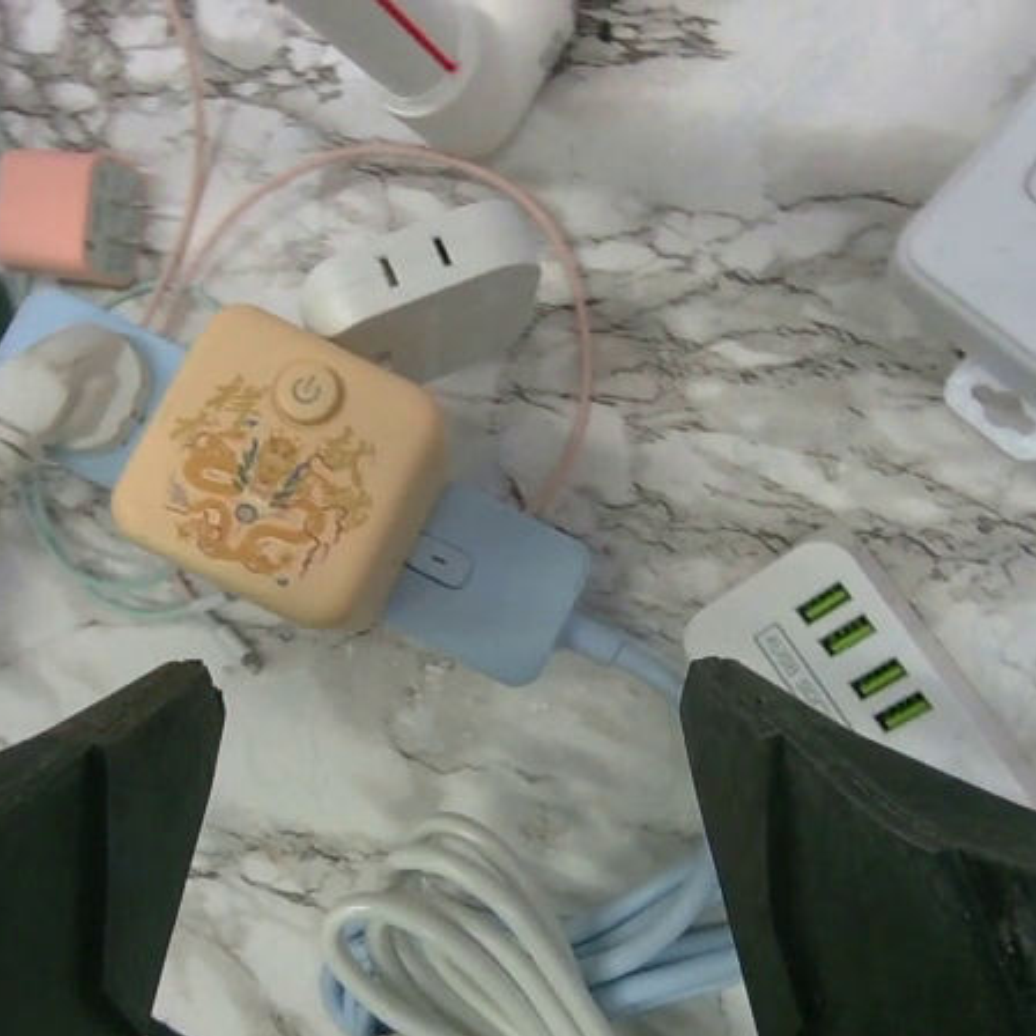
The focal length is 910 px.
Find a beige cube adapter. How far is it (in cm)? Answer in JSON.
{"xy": [283, 475], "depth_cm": 18.6}
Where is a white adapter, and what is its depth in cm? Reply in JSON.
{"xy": [438, 299], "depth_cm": 19.6}
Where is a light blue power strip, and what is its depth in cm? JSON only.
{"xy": [52, 311], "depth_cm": 24.8}
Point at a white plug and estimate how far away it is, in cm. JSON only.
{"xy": [459, 68], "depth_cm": 22.7}
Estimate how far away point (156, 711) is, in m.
0.119
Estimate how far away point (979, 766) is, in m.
0.212
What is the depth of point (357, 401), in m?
0.187
